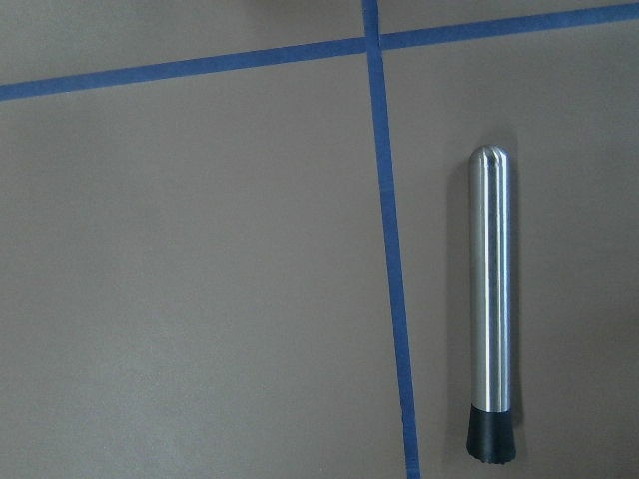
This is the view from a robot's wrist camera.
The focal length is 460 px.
Roughly how far is point (189, 86) from point (544, 22) in the actual scene?
My estimate is 0.230 m.
Tell me how far into the scene point (544, 22) sits, measured from the camera.
Its depth is about 0.289 m.
Compute the depth of point (189, 86) in camera coordinates.
Looks like 0.305 m.
How far from the camera would you say point (554, 20) is?
The camera is 0.289 m from point (554, 20).
Give me the range from the camera to point (591, 51).
0.291 m or so.
